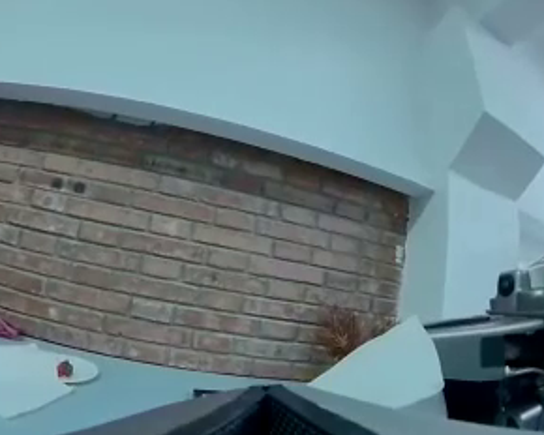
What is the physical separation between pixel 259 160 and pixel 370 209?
0.411m

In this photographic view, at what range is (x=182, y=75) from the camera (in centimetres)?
72.1

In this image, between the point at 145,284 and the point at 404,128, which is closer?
the point at 145,284

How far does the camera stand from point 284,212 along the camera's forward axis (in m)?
0.864

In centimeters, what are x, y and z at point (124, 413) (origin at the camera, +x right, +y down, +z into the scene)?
(-25.3, 33.3, 38.1)

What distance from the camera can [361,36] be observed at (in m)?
0.942

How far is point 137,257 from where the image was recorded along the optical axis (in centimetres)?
72.0

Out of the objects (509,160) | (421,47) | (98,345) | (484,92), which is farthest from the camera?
(421,47)

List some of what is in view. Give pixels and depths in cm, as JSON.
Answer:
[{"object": "tissue", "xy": [394, 362], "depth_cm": 14.6}]

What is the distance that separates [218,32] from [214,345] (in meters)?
0.920

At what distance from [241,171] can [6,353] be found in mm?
767

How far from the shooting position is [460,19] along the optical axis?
85.1 cm

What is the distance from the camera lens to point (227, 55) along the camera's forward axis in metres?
0.772

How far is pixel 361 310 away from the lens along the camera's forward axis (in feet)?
2.857

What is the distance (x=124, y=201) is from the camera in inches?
29.16

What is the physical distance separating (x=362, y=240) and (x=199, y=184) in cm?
55.3

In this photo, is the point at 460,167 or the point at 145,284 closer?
the point at 145,284

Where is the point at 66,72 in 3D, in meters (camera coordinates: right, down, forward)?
(-0.553, -0.414, 0.636)
